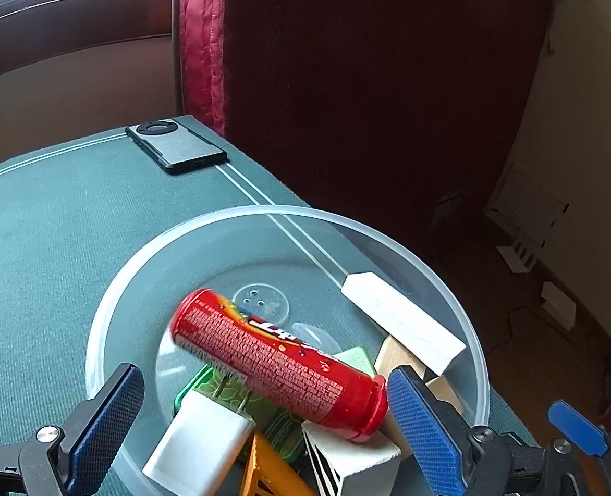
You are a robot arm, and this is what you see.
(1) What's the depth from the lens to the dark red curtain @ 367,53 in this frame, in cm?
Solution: 46.7
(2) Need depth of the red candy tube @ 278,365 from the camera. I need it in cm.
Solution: 11.6
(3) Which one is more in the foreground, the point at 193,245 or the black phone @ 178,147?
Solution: point at 193,245
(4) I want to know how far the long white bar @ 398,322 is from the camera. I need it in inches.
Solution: 7.5
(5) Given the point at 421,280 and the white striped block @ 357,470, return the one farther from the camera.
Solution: point at 421,280
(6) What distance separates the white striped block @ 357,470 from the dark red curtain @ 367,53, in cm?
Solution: 56.0
